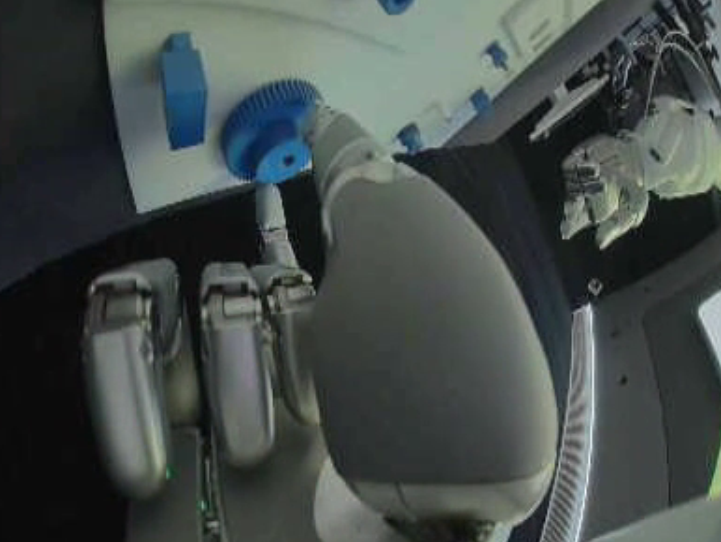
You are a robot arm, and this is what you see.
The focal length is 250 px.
**what length is the blue block near <182, 92>
[centimeters] Digits only.**
3.2

**Find the distance between the blue block near <182, 92> and the camera. [centimeters] Digits only.**
6.0

